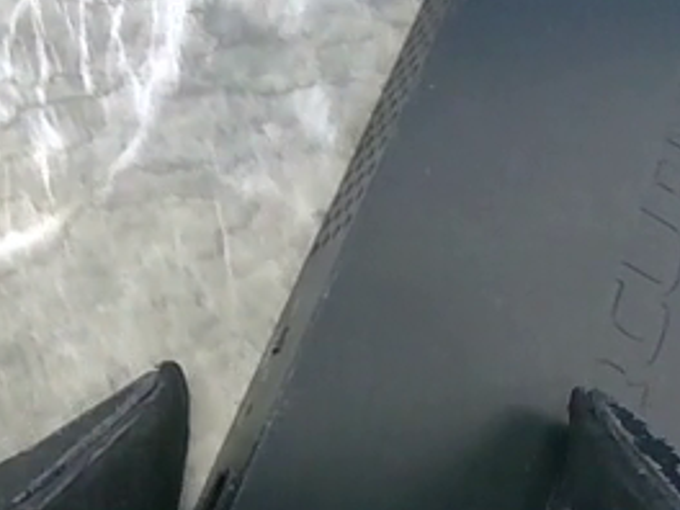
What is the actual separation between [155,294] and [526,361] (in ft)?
0.19

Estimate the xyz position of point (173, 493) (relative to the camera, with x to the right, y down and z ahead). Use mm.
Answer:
(-23, 34, 143)

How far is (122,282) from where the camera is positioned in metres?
0.16

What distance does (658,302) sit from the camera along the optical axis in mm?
162

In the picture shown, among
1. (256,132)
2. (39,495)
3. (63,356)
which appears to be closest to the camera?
(39,495)

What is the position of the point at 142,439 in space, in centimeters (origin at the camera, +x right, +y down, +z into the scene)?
(-2.5, 2.3, 12.8)

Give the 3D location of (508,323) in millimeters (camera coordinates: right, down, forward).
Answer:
(26, 10, 151)

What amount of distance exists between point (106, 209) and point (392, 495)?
64mm

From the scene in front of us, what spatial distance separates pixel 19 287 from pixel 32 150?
2.2 cm

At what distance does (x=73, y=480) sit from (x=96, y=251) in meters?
0.06

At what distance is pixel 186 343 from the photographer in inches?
6.29

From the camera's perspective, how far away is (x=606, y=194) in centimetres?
16.4

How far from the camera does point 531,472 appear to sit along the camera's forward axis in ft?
0.48

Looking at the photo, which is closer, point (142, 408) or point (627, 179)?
point (142, 408)

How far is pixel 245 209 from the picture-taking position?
170 millimetres

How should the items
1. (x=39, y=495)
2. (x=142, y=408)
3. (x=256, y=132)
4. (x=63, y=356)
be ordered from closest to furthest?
(x=39, y=495)
(x=142, y=408)
(x=63, y=356)
(x=256, y=132)

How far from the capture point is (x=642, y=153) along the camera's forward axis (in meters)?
0.17

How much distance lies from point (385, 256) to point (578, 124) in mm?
44

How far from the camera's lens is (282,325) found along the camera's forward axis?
0.16 m

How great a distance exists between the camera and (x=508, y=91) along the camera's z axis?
164mm

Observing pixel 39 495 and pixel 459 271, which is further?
pixel 459 271

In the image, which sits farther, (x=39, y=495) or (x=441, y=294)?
(x=441, y=294)

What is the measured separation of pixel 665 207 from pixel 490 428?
52mm
